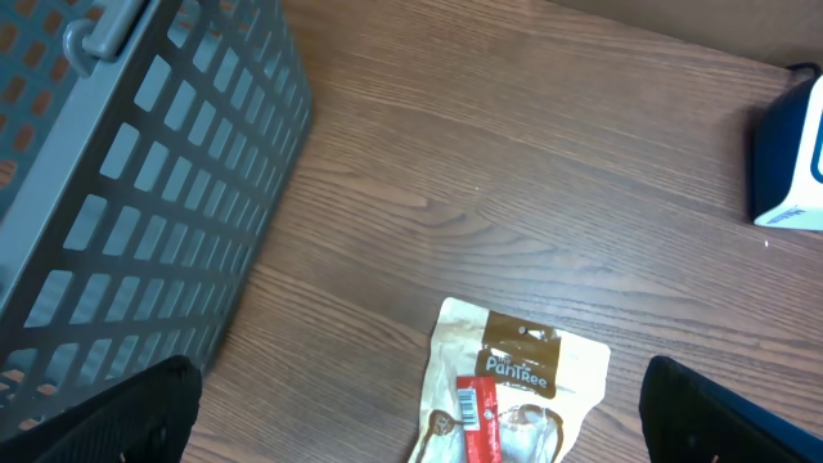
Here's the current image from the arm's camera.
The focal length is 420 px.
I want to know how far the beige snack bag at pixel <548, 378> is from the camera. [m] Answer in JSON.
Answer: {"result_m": 0.360}
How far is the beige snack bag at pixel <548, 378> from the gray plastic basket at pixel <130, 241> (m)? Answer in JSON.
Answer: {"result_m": 0.325}
